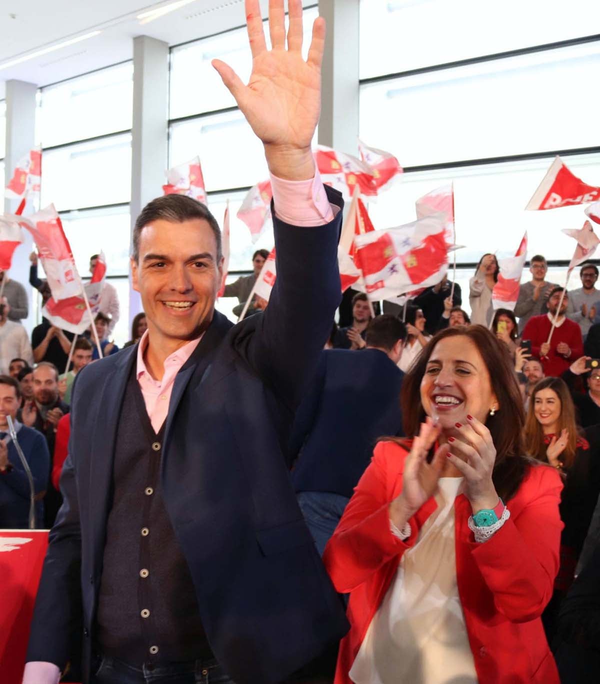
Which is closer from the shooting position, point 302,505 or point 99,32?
point 302,505

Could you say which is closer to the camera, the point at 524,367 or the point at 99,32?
the point at 524,367

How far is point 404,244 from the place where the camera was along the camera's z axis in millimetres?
6195

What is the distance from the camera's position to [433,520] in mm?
2055

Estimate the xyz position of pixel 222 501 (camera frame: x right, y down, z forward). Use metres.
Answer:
(-0.13, 0.26, 1.47)

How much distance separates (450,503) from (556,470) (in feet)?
0.87

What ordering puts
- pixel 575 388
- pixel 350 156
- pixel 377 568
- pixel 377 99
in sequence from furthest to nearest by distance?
pixel 377 99, pixel 350 156, pixel 575 388, pixel 377 568

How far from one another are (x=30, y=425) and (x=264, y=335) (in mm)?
5175

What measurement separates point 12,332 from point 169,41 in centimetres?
647

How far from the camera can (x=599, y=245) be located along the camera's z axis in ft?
29.5

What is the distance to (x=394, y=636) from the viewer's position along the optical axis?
1957 mm

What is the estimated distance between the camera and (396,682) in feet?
6.35

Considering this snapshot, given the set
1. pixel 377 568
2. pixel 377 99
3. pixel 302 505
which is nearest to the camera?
pixel 377 568

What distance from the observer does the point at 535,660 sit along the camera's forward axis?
189cm

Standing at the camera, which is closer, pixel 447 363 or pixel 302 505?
pixel 447 363

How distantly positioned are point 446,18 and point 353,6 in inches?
47.1

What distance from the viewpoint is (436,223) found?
244 inches

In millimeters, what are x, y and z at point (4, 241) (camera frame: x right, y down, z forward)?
(-2387, -807, 7215)

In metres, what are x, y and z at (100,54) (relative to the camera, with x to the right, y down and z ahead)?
(-3.01, -4.32, 13.46)

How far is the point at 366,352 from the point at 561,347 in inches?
157

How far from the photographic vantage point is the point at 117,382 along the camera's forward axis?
1681mm

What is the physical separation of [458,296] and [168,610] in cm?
728

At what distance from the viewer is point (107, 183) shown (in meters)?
14.1
